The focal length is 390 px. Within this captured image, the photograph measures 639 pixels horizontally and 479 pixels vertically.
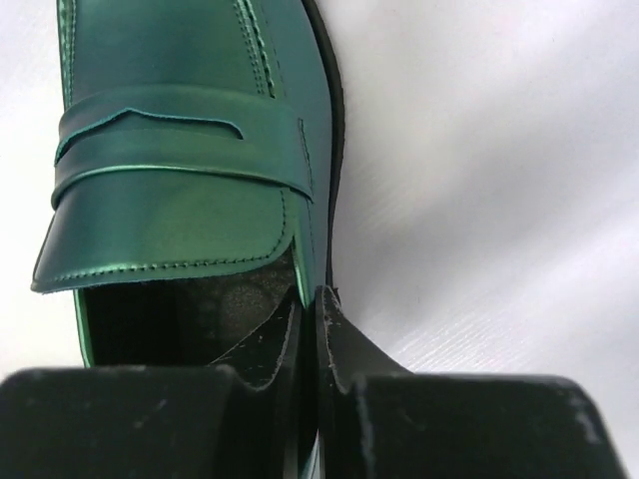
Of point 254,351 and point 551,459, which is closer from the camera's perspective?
point 551,459

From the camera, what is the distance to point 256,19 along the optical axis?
0.130 m

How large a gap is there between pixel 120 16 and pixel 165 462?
0.143 meters

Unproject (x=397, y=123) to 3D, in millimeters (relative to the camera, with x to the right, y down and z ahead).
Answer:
(35, -53, 175)

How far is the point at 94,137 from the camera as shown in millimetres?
114

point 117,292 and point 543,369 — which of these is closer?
point 117,292

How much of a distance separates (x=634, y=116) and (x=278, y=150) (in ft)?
0.490

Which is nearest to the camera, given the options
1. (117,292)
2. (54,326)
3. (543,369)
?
(117,292)

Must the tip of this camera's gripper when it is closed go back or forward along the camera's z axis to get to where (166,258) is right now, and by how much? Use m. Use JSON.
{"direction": "back", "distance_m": 0.046}

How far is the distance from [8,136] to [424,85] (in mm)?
216

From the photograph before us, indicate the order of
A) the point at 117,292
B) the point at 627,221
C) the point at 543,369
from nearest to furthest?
the point at 117,292 → the point at 627,221 → the point at 543,369

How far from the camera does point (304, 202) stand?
12.7cm

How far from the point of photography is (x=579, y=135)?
164 mm

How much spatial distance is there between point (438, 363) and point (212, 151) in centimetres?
15.3

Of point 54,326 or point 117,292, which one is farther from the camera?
point 54,326

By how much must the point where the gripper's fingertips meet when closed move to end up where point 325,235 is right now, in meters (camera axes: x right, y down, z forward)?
(0.006, -0.023, 0.002)

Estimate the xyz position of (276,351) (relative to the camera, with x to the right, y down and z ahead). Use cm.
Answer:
(-1.0, 2.4, 8.6)

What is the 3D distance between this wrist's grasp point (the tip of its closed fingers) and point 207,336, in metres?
0.063

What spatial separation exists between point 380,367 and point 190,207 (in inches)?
2.65

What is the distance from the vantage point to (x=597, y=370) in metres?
0.187

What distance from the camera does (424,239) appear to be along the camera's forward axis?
0.185 meters

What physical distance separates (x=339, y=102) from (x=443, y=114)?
0.150 ft

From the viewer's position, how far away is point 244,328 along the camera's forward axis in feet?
0.597

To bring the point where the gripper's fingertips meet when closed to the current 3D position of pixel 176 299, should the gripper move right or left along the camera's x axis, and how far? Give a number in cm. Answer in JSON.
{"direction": "left", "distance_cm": 6.1}

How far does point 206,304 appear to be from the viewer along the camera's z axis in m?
0.181

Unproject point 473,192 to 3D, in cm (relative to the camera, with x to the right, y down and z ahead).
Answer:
(7.0, -2.3, 17.6)

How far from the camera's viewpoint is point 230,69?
0.125 m
